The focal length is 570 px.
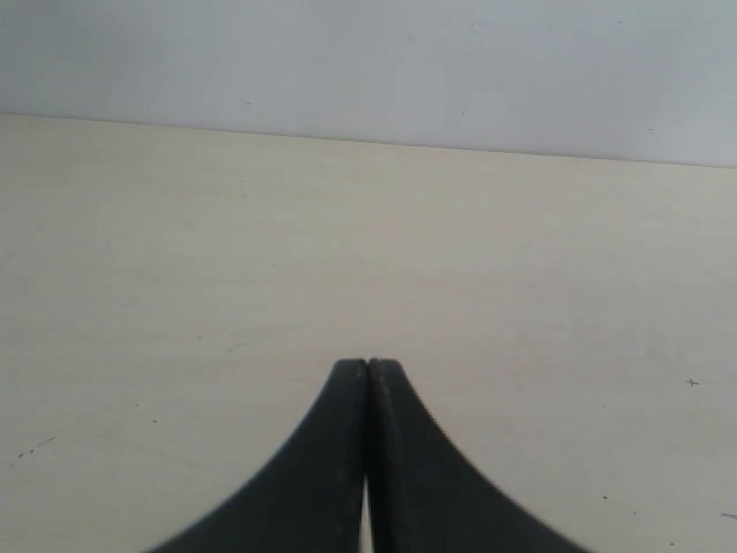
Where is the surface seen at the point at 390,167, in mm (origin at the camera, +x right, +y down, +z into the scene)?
(27, -92, 625)

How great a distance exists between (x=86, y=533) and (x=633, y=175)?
668mm

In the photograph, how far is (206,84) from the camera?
0.611 m

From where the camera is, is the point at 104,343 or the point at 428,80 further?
the point at 428,80

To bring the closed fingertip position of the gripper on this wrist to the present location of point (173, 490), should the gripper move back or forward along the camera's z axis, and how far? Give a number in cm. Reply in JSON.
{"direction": "forward", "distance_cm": 16.5}

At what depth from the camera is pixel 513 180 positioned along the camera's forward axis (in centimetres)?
64.0

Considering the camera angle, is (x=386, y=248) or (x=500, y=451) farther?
(x=386, y=248)

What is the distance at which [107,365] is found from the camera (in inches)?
13.56

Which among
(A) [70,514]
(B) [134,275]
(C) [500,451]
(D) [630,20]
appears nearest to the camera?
(A) [70,514]

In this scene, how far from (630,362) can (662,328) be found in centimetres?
5.9

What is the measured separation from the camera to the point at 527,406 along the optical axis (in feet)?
1.179

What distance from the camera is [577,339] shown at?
0.421 meters

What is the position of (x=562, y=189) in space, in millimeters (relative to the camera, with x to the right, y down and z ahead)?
(220, -69, 638)

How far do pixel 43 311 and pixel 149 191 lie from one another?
17.0cm

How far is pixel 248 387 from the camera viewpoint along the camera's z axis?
343 millimetres

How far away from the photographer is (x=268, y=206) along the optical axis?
523 millimetres

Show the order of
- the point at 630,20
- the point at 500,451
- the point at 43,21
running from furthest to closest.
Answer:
the point at 630,20
the point at 43,21
the point at 500,451

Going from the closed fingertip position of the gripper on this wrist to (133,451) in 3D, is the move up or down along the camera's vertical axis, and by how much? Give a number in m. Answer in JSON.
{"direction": "down", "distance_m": 0.073}

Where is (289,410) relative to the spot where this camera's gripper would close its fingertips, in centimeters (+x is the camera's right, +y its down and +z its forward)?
(-4.7, 6.2, 21.4)

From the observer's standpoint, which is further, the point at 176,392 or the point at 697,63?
the point at 697,63

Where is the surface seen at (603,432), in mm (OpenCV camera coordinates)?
(145, 111, 350)

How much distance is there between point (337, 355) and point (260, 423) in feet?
0.238

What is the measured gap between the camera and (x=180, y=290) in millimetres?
410

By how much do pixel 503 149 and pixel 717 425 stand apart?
41.6 centimetres

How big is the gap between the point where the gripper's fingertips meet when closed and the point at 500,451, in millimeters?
236

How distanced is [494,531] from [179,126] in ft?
2.113

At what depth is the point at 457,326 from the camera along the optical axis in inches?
16.38
